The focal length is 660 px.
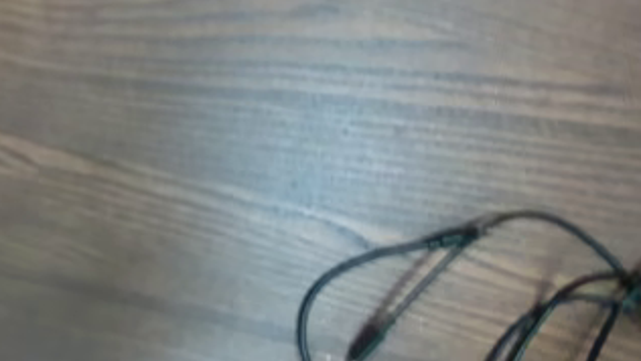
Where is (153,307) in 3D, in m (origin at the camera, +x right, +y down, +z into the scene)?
(-0.098, 0.074, 0.375)

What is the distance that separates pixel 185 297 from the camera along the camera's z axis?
1.244 ft

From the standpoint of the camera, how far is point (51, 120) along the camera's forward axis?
36.3 centimetres

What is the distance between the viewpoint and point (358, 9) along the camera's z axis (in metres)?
0.400

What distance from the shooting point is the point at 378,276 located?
1.323 feet

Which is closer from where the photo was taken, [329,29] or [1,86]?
[1,86]

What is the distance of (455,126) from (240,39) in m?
0.139

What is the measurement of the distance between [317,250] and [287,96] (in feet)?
0.305

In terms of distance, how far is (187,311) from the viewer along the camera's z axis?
0.379 m

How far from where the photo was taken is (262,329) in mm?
389

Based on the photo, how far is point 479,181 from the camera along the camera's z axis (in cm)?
41.6

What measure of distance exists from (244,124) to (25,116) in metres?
0.126

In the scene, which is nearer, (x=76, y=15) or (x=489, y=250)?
(x=76, y=15)

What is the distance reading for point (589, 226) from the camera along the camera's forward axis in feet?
1.415

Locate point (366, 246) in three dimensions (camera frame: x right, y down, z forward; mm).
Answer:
(26, 40, 402)

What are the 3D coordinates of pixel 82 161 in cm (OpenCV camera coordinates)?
(-13.7, -1.1, 36.7)

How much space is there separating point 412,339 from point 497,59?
177 mm

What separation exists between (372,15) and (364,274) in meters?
0.155

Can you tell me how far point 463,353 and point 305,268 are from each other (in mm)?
113

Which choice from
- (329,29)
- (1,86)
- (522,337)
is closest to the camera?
(1,86)

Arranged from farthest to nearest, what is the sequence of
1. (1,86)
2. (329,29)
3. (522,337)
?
(522,337)
(329,29)
(1,86)

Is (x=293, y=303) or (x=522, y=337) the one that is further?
(x=522, y=337)

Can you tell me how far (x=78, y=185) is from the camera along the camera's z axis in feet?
1.201
